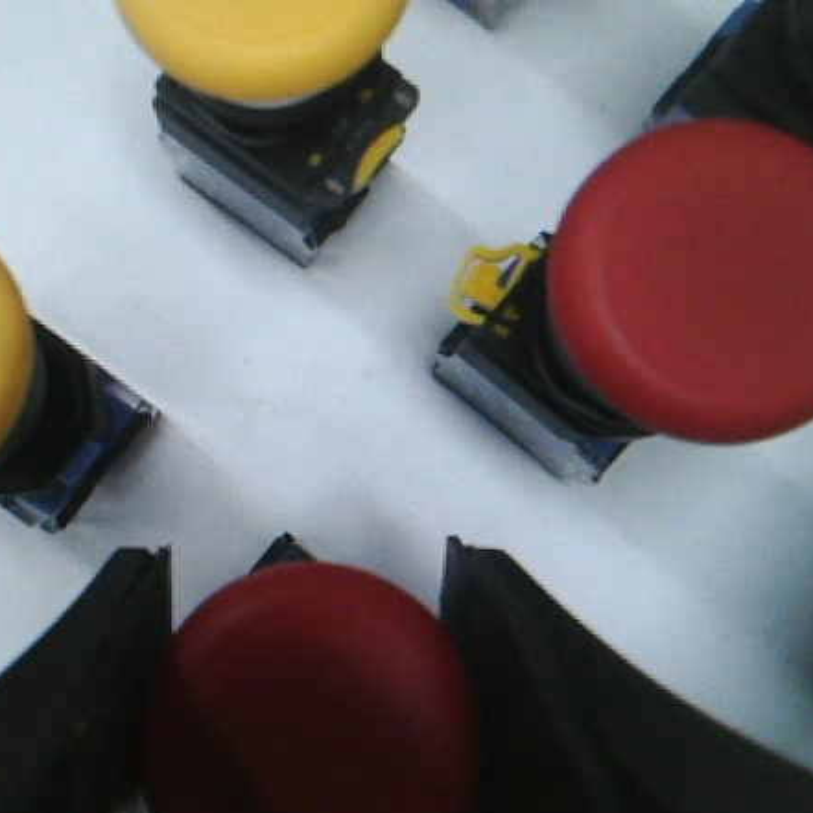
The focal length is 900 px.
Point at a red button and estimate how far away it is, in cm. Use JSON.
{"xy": [718, 271], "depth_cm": 10.2}
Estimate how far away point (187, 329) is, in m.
0.18
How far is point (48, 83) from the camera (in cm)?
18.8
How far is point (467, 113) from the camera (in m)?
0.18
